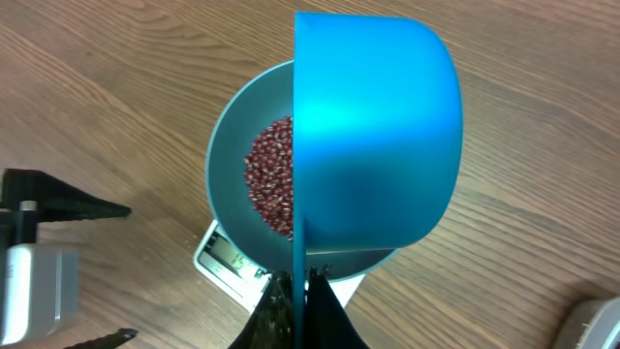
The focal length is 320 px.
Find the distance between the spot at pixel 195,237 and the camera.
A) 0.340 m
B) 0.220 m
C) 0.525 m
A
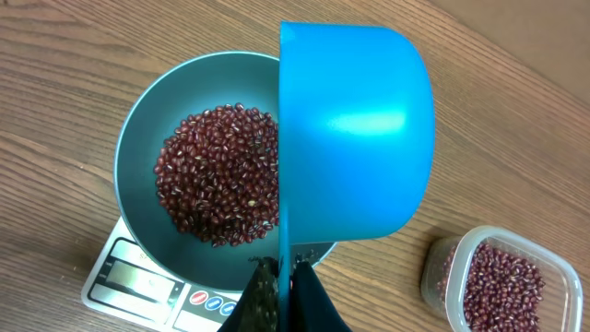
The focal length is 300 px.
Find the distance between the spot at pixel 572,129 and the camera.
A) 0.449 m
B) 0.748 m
A
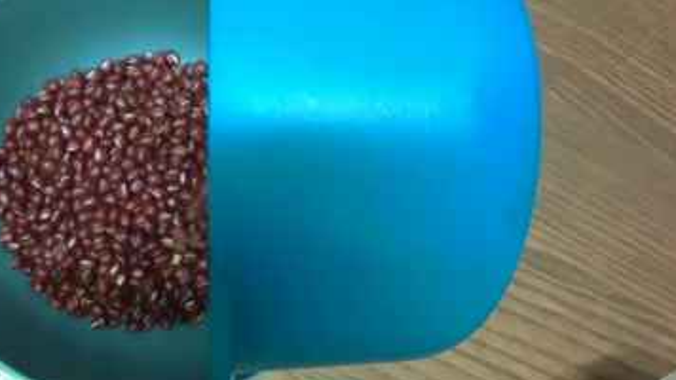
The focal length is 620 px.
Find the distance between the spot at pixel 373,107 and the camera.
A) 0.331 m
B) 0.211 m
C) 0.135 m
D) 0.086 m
D
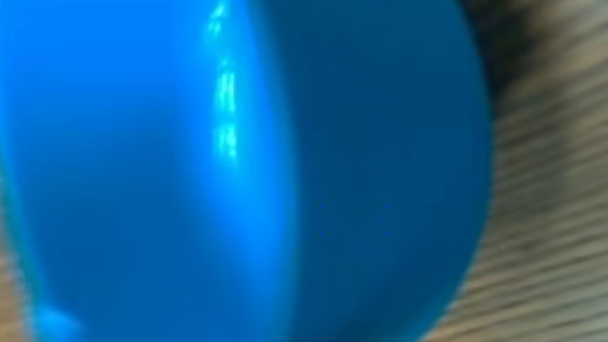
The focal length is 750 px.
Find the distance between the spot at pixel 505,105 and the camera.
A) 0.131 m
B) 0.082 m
A
